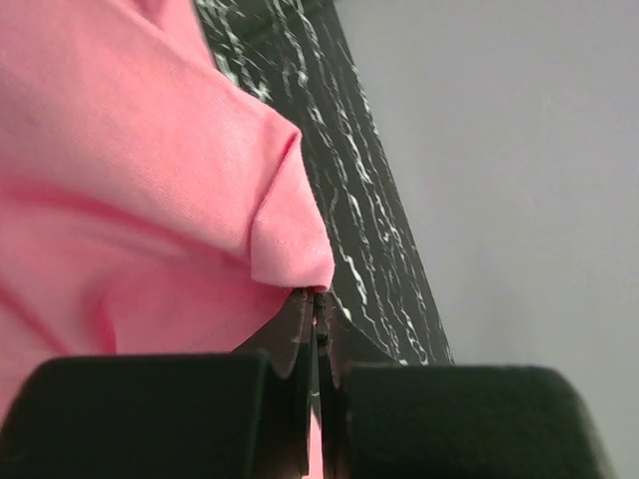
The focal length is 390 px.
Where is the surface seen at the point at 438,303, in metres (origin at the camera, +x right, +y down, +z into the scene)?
(0.185, 0.096, 0.612)

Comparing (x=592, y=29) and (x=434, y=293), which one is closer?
(x=592, y=29)

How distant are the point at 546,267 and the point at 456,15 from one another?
0.36 metres

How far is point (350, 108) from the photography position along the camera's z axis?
0.46 meters

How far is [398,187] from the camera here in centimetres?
55.8

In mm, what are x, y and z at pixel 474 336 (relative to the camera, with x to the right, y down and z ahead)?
(252, 154, 636)

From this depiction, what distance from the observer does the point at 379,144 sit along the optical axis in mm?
524

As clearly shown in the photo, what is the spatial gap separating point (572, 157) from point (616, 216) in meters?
0.10

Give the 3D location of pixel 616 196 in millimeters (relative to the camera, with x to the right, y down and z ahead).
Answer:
(372, -59, 484)

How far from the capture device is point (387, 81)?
0.54 meters

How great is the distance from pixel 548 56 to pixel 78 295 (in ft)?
1.76

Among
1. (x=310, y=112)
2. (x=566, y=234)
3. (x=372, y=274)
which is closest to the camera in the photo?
(x=310, y=112)

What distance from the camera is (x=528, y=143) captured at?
50.1cm

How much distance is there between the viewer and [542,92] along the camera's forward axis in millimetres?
475

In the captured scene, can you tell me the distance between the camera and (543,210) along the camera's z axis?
20.62 inches

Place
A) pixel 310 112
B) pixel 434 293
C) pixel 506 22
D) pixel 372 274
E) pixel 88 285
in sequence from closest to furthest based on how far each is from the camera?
pixel 88 285 < pixel 310 112 < pixel 372 274 < pixel 506 22 < pixel 434 293

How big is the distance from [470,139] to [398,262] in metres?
0.20

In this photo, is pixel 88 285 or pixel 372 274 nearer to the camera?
pixel 88 285

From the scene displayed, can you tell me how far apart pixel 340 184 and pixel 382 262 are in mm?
110

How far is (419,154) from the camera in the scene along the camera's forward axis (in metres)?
0.56

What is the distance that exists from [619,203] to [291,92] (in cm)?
43.4

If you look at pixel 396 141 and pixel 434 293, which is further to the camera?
pixel 434 293

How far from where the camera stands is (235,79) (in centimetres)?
28.5
